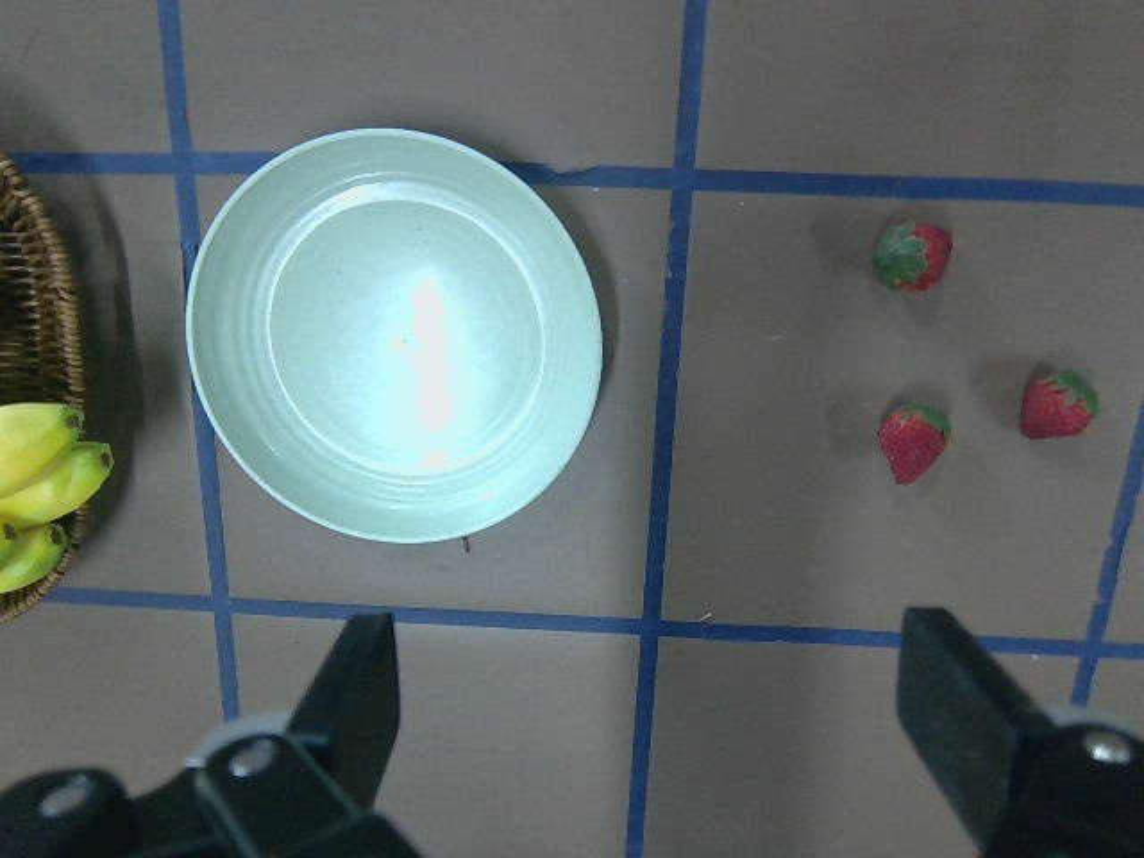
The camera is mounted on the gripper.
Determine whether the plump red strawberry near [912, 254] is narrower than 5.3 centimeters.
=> yes
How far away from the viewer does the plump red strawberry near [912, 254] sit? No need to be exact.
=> The camera is 37 centimeters from the plump red strawberry near [912, 254].
